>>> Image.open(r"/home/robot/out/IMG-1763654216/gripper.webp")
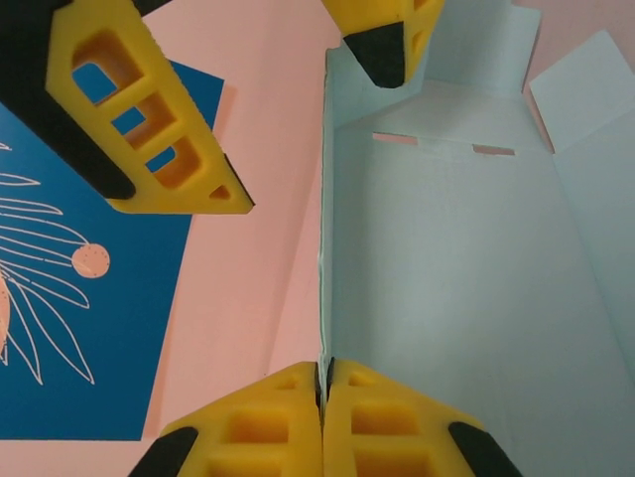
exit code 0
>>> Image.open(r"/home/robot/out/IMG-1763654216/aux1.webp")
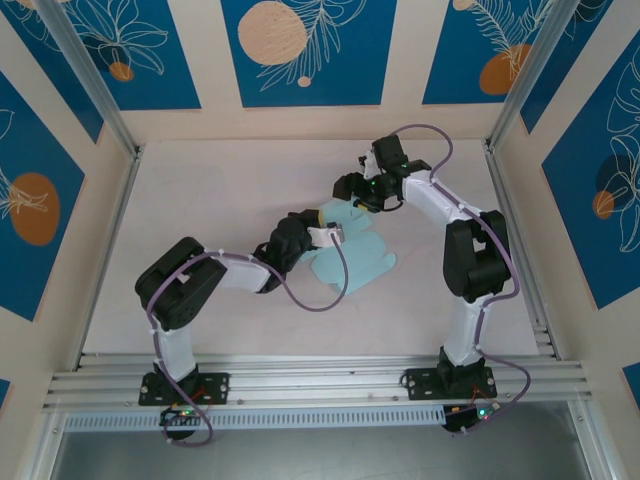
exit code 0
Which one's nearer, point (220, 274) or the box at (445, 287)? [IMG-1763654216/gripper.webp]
box at (445, 287)
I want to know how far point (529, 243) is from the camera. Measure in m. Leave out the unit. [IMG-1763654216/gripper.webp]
0.170
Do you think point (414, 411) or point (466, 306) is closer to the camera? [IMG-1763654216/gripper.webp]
point (414, 411)
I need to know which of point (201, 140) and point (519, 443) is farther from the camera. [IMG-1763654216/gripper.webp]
point (519, 443)
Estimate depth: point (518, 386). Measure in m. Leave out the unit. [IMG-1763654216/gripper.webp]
0.138
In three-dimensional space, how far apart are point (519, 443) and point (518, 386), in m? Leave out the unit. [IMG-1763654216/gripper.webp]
0.019
